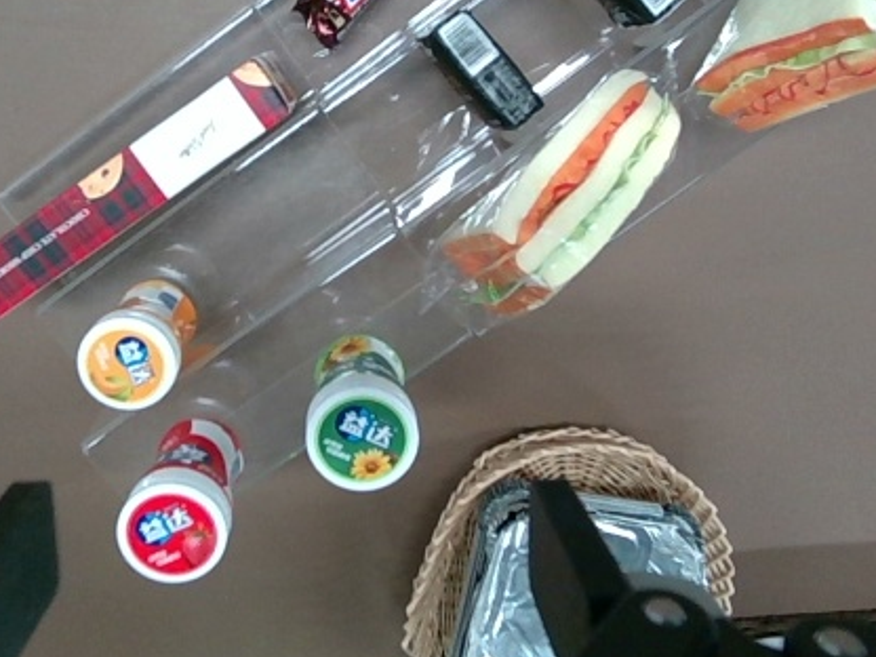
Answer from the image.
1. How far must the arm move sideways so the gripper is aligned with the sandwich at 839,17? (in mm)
Right 215 millimetres
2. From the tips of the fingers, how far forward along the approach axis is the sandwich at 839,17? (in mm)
About 201 millimetres
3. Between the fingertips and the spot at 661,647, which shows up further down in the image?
The spot at 661,647
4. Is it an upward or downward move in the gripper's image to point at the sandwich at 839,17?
Up
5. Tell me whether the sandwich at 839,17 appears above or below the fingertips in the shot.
Above
